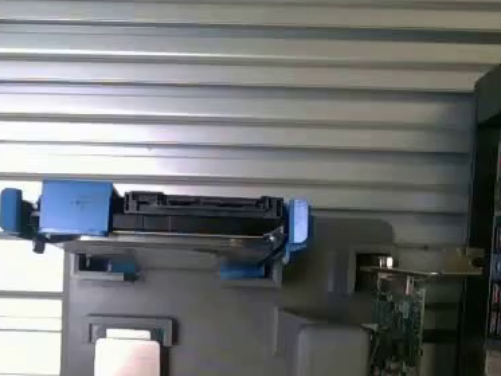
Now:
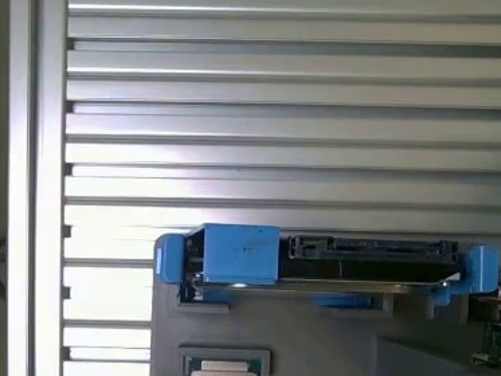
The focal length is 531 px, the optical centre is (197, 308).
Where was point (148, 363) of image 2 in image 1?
[60, 332]
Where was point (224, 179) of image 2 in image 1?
[136, 156]
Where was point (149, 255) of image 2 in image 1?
hidden
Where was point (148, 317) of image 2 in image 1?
[60, 288]
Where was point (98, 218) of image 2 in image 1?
hidden
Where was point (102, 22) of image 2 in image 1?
[18, 5]
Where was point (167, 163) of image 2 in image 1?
[79, 140]
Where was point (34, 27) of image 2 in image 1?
out of view
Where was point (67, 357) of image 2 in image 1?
out of view
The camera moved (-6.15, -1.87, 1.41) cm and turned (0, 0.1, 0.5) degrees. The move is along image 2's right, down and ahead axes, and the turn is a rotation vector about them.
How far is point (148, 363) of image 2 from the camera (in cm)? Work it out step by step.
Same point in image 1: (60, 332)
Lens distortion: small
Corrected for the turn = (60, 332) rotated by (0, -0.1, -0.5) degrees = (59, 333)
Shift in x = 59 - 148 = -89 px
Pixels from centre = 59 - 197 = -138 px
Depth = (focal length * move right - pixels from centre * move ahead) / shift = (531 * (-6.15) - (-138) * 1.41) / (-89) = (-3265.65 - (-194.58)) / (-89) = -3071.07 / (-89) = 34.5 cm
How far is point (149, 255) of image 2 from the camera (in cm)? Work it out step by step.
Same point in image 1: hidden, so can't triangulate
Depth ~ 34.5 cm
